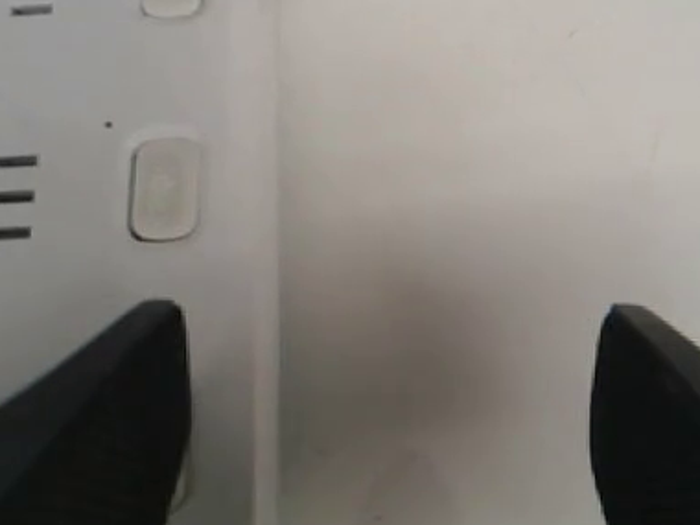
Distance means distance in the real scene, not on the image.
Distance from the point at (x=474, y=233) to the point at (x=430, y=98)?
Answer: 3.0 cm
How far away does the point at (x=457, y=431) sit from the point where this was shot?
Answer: 17.1 cm
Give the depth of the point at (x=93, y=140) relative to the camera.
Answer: 15.8 cm
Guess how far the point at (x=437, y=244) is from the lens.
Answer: 17.8 cm
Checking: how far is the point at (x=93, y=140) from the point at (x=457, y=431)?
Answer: 8.4 cm
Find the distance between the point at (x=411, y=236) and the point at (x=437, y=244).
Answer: 0.5 cm
